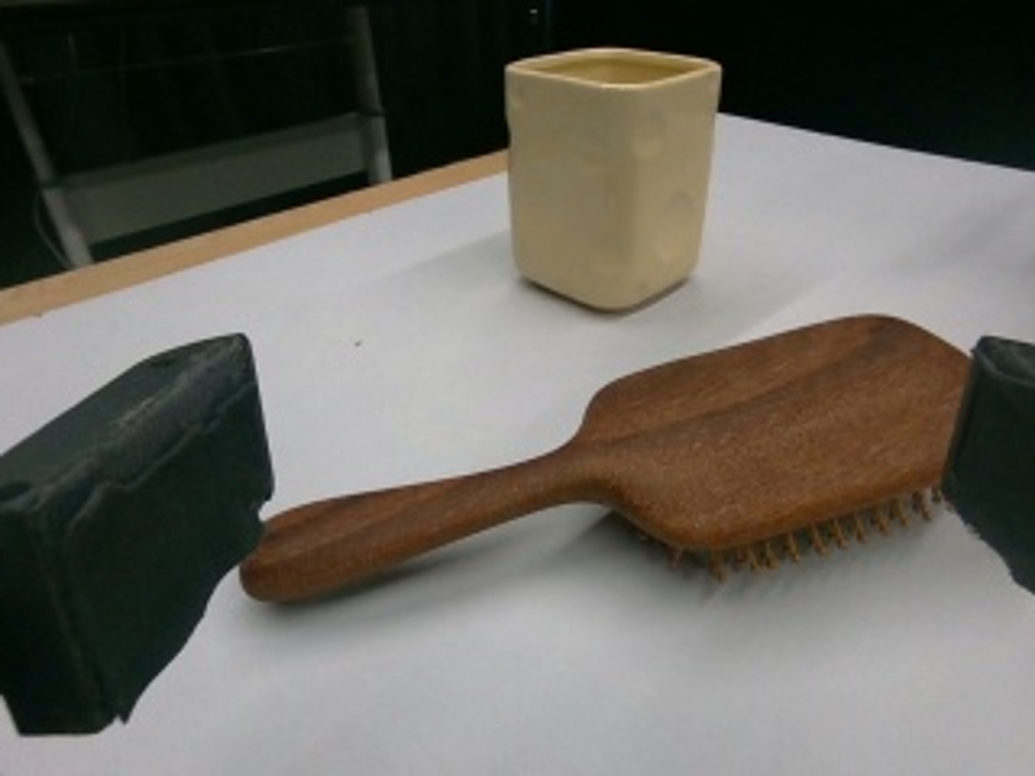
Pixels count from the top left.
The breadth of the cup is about 9.7 cm.
